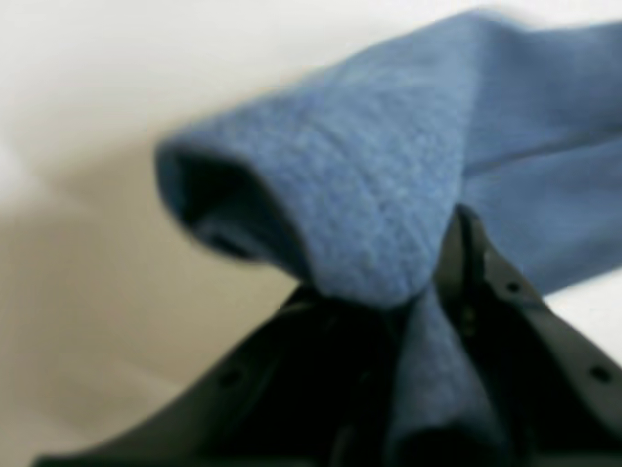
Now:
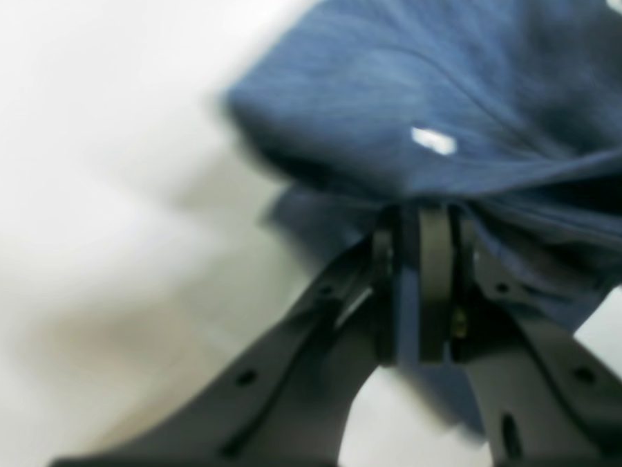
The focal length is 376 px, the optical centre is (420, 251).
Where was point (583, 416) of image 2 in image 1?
on the gripper
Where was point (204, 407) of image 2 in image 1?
on the gripper
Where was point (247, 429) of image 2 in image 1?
on the gripper
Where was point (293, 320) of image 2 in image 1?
on the gripper
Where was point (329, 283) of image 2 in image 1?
on the gripper
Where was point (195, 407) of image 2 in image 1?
on the gripper
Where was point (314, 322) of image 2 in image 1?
on the gripper
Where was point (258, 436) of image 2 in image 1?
on the gripper
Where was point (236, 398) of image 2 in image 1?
on the gripper
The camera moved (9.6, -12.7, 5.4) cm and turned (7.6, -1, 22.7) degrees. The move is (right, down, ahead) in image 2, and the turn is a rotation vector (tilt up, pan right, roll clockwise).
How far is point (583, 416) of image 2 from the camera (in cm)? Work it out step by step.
Match in image 1: it moves with the camera, so can't triangulate
Depth by eye ≈ 5.4 cm
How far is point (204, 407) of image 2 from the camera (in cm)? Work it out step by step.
Match in image 1: it moves with the camera, so can't triangulate
Depth by eye ≈ 5.7 cm
